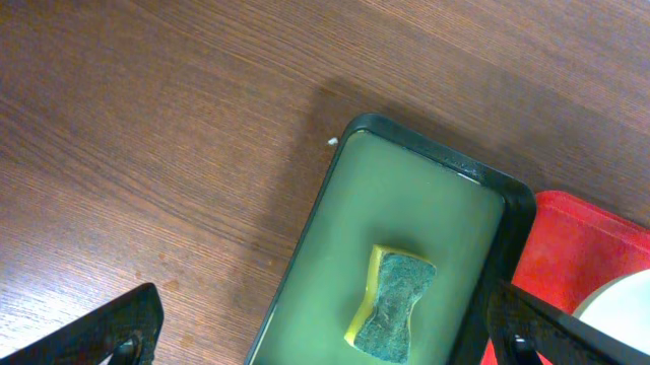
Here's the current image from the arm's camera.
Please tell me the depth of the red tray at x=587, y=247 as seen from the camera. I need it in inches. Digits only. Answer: 13.3
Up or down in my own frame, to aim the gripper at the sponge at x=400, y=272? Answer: down
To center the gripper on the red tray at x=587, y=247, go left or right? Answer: right
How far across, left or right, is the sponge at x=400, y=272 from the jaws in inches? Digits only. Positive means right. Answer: 2.6
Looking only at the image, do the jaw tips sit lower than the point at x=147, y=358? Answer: no
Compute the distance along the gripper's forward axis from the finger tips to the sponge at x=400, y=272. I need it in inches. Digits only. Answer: 6.1
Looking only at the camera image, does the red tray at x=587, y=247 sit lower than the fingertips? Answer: no
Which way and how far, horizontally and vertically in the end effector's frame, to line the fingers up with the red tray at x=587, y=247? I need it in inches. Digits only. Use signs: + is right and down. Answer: [10.6, 5.4]
